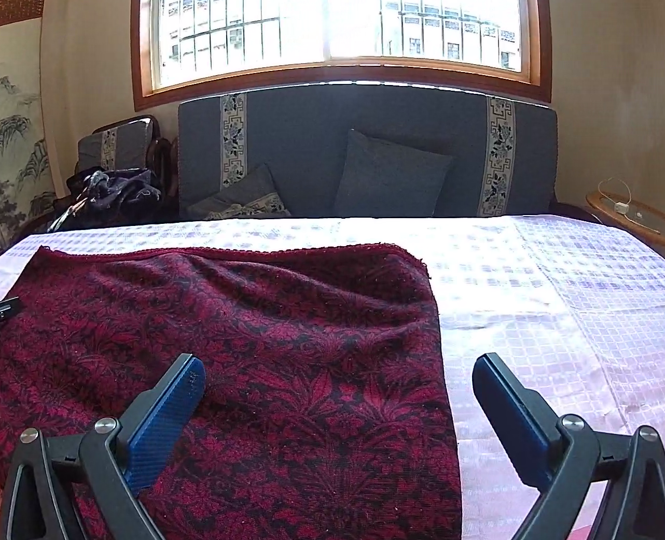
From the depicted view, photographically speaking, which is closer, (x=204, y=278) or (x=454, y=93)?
(x=204, y=278)

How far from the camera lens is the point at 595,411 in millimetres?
150

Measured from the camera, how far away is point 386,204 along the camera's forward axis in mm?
1015

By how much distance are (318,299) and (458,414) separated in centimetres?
11.6

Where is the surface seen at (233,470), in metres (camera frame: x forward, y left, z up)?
(0.111, 0.042, -0.084)

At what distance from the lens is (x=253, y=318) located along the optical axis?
181mm

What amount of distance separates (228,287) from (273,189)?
1.034 m

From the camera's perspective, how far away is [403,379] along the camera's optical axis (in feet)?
0.474

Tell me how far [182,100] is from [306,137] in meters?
0.713

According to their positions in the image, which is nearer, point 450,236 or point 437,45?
point 450,236

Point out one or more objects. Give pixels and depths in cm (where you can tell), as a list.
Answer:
- garment [237, 326]: 17.3 cm
- round side table [647, 223]
- grey sofa [315, 140]: 109.4 cm

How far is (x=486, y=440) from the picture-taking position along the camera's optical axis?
0.517 ft

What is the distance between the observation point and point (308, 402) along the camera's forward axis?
0.135 m

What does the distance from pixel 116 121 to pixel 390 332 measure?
73.06 inches

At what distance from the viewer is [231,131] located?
114.7 cm

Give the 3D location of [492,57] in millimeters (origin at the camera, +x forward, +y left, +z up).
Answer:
(1149, -765, 1021)

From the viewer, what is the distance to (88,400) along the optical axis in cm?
13.2
